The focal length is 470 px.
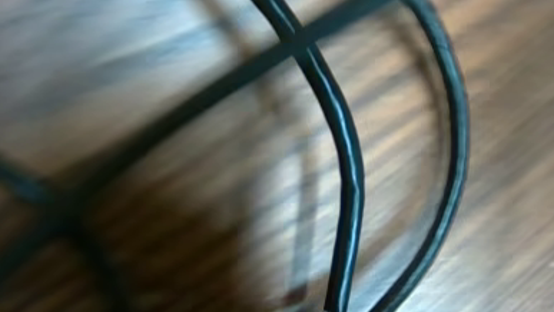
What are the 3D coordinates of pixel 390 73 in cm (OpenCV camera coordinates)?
(2.8, -2.0, 11.4)

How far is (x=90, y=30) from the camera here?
0.100m

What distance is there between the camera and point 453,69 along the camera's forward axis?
0.387 ft

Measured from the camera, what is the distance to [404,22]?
4.49 inches

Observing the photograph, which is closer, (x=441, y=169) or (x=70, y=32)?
(x=70, y=32)

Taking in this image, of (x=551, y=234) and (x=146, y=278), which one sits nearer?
(x=146, y=278)

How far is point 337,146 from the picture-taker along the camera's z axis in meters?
0.113

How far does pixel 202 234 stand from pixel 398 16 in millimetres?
70

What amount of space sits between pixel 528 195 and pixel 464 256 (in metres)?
0.027

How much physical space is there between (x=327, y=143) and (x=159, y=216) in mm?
42

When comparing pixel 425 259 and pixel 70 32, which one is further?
pixel 425 259

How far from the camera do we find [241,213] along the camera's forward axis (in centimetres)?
10.9

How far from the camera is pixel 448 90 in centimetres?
11.8

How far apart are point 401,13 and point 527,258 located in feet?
0.261

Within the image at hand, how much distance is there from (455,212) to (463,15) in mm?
52

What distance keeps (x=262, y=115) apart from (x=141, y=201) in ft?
0.107

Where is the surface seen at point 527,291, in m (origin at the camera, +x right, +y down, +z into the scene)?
(0.075, 0.040, 0.129)

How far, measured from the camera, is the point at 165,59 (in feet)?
0.339

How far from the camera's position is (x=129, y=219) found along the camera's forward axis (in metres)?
0.104

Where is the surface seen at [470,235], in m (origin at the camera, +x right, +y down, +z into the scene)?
(0.054, 0.022, 0.123)

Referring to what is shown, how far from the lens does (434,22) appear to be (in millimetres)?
116
